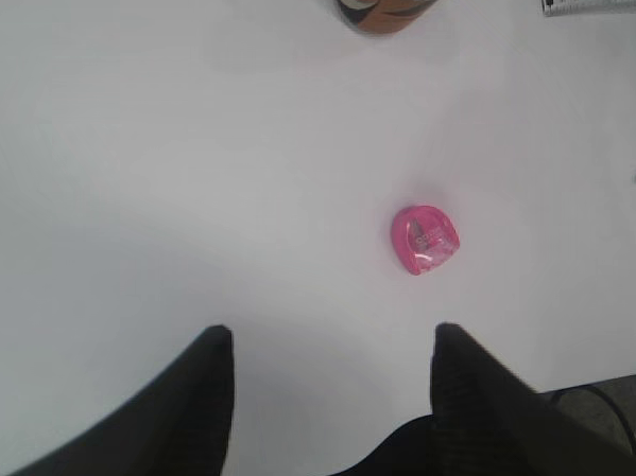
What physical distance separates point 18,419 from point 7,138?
5.73 inches

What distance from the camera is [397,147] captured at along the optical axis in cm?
32.8

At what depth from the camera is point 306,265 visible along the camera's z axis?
315 mm

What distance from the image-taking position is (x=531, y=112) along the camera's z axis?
1.152 feet

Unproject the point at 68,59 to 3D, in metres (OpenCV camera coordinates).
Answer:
(-0.132, -0.094, 0.278)

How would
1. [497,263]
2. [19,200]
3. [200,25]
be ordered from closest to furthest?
[19,200] → [200,25] → [497,263]

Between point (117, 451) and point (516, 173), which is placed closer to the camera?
point (117, 451)

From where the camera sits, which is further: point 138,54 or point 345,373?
point 345,373

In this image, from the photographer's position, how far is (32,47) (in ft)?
0.897

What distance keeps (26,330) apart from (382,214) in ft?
0.683

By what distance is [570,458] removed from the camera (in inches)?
2.73

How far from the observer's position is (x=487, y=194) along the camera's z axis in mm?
345

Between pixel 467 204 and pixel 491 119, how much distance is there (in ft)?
0.193

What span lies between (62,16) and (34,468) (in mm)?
273

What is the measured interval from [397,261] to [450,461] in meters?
0.227

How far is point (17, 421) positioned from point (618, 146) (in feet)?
1.353

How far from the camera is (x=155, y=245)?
29.2 cm

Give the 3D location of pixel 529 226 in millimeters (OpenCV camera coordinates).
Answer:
(143, -8, 354)

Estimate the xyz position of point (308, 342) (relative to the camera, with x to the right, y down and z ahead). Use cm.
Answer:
(-0.6, 6.3, 31.7)

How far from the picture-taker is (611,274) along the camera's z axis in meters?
0.372

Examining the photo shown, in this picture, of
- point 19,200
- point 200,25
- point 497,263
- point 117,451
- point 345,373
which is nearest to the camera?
point 117,451

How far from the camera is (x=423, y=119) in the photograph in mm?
331

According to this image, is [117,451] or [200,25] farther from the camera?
[200,25]
